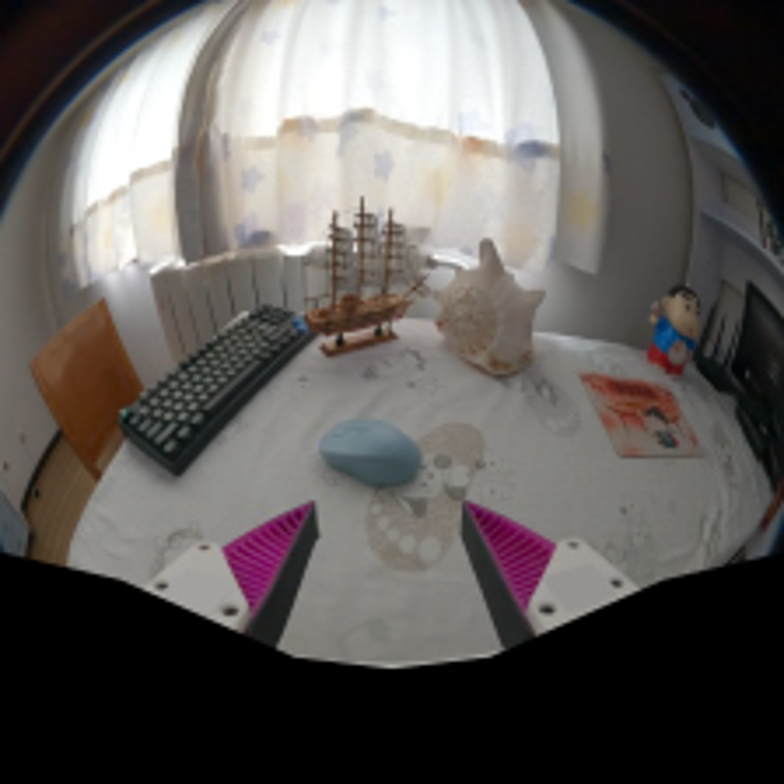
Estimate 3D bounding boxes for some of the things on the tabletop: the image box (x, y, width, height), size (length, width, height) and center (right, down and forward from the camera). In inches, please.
1. blue computer mouse: [318, 420, 102, 66], [3.6, 2.1, 1.3], [-0.8, 2.4, 11.5] in

